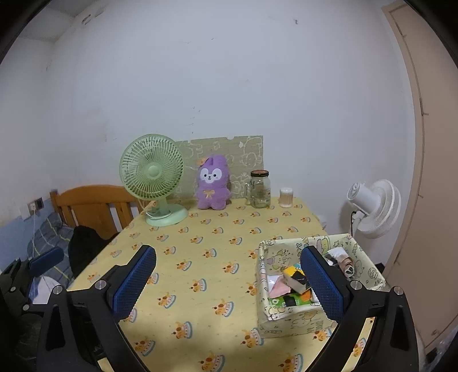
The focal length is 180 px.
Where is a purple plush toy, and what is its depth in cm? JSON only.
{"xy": [212, 194], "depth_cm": 69.8}
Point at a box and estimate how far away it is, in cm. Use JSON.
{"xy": [275, 255], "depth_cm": 32.0}
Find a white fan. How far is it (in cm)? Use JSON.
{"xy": [377, 202], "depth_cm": 57.9}
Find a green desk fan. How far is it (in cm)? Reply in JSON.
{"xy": [151, 164], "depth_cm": 49.8}
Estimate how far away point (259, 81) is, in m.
0.63
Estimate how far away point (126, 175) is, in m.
0.49
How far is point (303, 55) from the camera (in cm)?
55.8
